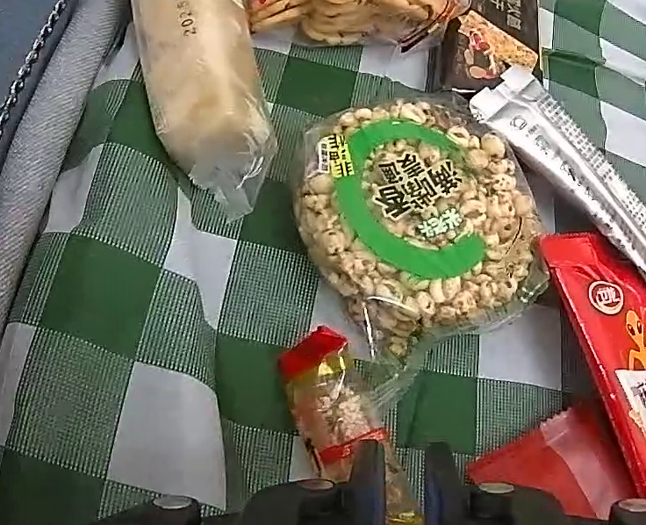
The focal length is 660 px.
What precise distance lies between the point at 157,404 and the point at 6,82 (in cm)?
10.2

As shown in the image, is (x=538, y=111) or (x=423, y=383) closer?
(x=423, y=383)

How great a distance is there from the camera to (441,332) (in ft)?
0.67

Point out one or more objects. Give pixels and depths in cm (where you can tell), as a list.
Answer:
- red figure packet [634,363]: 19.9 cm
- green checked cloth [117,256]: 17.1 cm
- round puffed-grain cake [415,214]: 20.1 cm
- small red-and-clear snack bar [338,415]

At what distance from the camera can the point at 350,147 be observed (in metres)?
0.20

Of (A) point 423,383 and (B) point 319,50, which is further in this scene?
(B) point 319,50

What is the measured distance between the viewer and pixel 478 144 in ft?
0.73

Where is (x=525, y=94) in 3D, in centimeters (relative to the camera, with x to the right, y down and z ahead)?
(7.8, -6.7, 24.3)

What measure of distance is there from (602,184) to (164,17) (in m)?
0.17

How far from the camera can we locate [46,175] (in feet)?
0.60

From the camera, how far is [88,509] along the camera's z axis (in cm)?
14.7

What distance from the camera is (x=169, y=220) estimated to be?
184 mm

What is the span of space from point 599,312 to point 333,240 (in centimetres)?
9.2

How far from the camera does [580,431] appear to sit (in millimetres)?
202

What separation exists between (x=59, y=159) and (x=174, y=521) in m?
0.14

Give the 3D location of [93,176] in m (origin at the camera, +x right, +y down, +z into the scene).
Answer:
(-0.066, -0.025, 0.180)

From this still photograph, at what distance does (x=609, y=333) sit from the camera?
0.20 meters

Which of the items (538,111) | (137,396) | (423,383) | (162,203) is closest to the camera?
(137,396)
